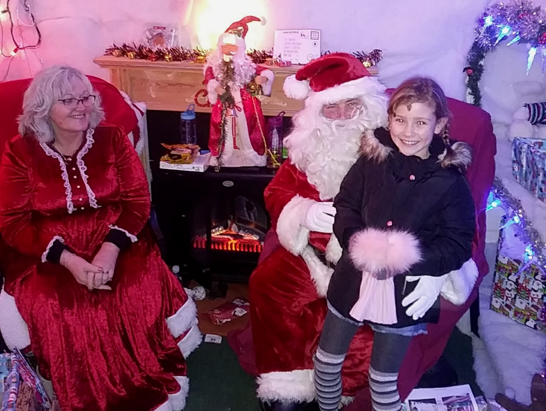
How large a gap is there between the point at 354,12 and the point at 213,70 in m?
0.83

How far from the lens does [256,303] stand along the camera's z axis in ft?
6.61

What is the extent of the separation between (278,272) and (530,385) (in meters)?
1.10

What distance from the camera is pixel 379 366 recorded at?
1.68m

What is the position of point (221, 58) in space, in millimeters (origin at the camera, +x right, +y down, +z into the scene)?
(-243, -698, 2486)

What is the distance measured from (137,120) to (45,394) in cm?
127

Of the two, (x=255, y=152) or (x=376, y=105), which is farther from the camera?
(x=255, y=152)

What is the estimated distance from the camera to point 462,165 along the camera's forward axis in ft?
4.85

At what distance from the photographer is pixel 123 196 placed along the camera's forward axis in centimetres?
216

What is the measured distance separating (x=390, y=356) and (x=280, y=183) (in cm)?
80

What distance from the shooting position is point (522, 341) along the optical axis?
2.36 metres

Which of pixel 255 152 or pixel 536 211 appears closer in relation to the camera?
pixel 536 211

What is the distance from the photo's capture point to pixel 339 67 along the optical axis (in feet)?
6.28

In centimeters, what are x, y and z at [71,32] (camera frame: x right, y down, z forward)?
(-113, -97, 293)

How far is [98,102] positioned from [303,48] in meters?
1.09

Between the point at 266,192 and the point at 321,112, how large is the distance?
41 cm

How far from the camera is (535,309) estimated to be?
2.40 metres

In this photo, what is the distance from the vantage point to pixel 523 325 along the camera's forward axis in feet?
8.09

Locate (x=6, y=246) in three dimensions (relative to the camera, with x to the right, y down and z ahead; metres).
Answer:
(-1.07, 0.17, 2.11)

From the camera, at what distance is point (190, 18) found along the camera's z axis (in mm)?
2848

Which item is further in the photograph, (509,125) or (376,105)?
(509,125)
